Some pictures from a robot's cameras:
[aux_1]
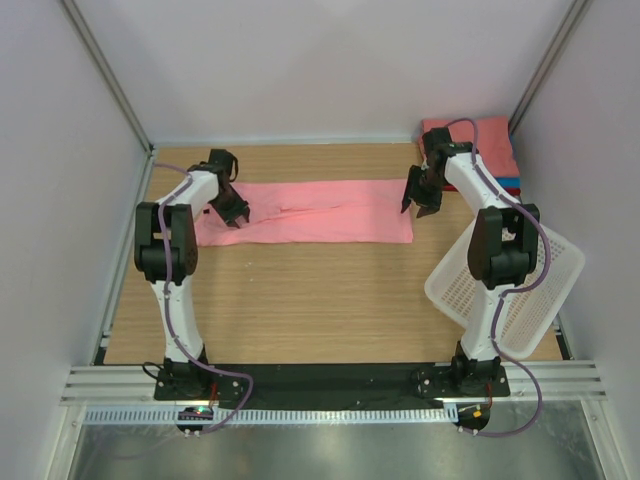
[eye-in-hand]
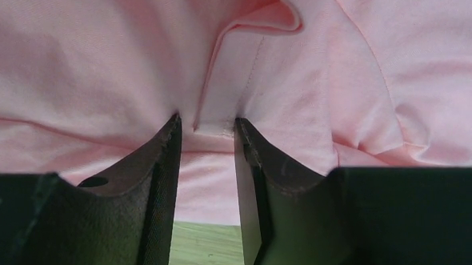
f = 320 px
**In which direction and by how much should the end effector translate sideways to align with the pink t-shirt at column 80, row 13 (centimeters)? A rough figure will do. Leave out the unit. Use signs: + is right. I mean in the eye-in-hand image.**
-4

